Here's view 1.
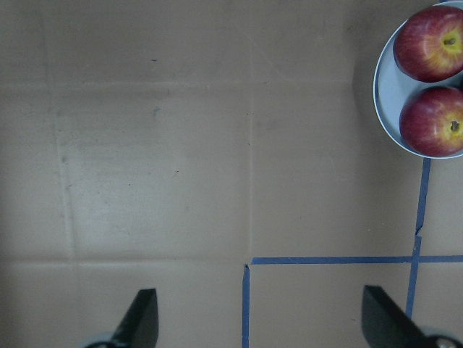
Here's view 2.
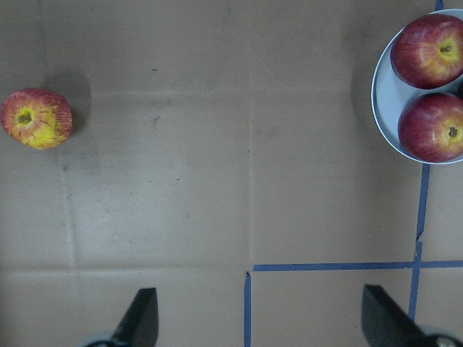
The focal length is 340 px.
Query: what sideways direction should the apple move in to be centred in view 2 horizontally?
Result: right
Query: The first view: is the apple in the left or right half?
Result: right
